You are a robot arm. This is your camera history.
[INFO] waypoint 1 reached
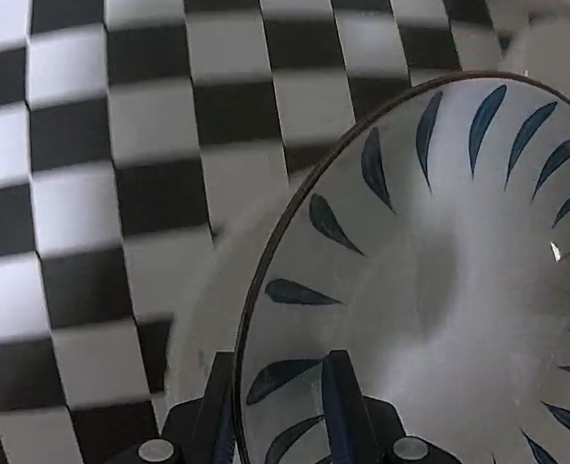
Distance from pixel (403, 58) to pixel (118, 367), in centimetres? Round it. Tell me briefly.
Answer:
Roughly 23 centimetres in a straight line.
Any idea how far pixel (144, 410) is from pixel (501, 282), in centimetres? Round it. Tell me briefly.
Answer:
That's roughly 17 centimetres.
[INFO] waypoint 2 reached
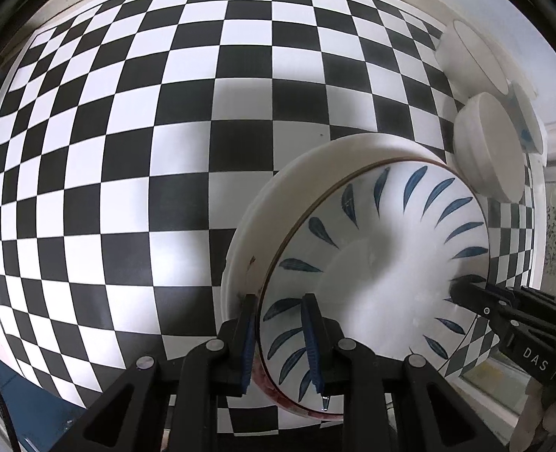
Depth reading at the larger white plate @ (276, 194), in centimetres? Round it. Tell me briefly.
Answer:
Roughly 12 centimetres.
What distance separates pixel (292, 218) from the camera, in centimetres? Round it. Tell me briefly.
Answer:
It's 11 centimetres away.
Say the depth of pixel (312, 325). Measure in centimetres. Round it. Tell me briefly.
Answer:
Looks like 9 centimetres.
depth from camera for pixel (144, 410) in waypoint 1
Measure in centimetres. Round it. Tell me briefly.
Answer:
Depth: 20 centimetres.
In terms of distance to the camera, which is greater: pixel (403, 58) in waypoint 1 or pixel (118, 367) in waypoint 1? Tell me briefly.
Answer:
The farther one is pixel (403, 58) in waypoint 1.
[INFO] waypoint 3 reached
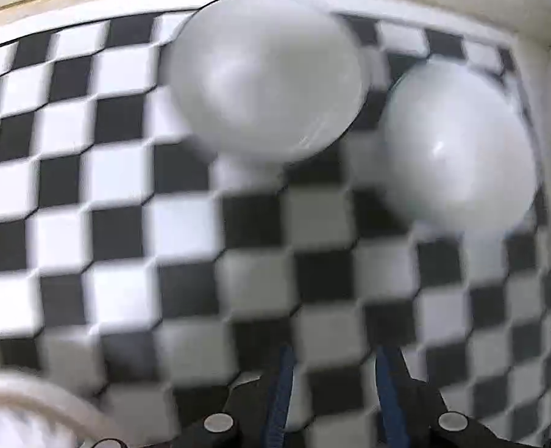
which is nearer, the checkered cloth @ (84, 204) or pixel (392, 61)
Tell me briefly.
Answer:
That's the checkered cloth @ (84, 204).
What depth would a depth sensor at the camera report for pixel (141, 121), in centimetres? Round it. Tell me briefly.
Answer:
23 centimetres or so.
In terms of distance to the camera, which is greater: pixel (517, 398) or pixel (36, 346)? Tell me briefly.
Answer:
I think pixel (517, 398).
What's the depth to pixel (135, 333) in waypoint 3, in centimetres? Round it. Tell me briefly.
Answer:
It's about 21 centimetres away.
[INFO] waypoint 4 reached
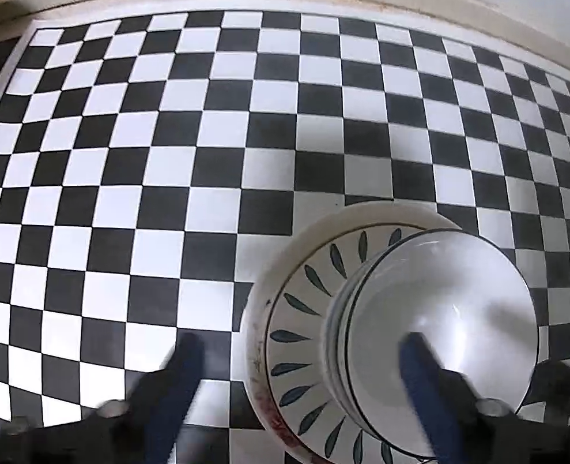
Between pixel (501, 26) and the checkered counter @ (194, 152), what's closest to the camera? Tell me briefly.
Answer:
Pretty sure it's the checkered counter @ (194, 152).
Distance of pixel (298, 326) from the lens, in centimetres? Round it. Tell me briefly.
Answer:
Approximately 23 centimetres.
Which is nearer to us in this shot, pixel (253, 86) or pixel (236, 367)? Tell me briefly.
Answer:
The nearer one is pixel (236, 367).
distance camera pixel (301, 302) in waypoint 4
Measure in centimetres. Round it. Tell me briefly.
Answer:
About 23 centimetres.
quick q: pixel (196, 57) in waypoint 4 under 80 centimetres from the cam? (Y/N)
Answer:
Y
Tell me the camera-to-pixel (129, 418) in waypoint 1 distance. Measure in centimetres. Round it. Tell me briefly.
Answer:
Its depth is about 20 centimetres.
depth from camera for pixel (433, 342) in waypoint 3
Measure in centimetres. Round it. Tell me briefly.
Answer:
Estimated at 24 centimetres.
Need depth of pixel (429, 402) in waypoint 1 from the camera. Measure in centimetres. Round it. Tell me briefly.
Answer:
Somewhere near 15 centimetres.
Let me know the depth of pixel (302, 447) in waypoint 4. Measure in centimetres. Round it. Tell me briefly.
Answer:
Its depth is about 20 centimetres.
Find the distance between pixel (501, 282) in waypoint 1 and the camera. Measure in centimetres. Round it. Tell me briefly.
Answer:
Its depth is about 16 centimetres.
